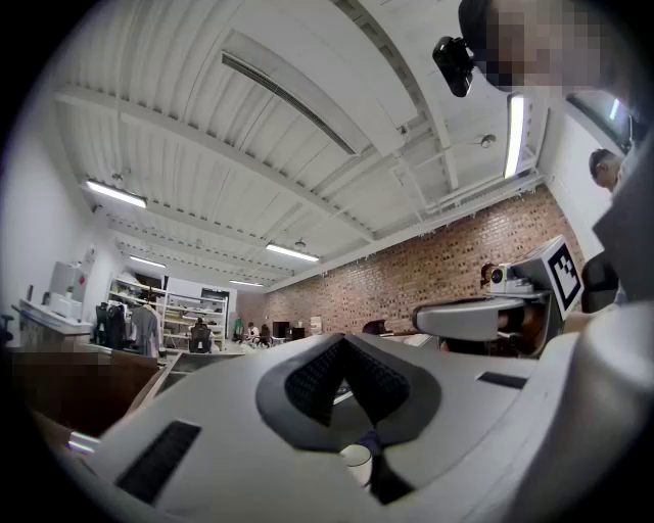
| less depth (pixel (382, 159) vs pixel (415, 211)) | pixel (382, 159) |
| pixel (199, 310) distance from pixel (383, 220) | 4.92 m |
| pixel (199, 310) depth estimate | 3.24 m |
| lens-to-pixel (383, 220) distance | 2.64 m |
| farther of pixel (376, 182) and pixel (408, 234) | pixel (408, 234) |
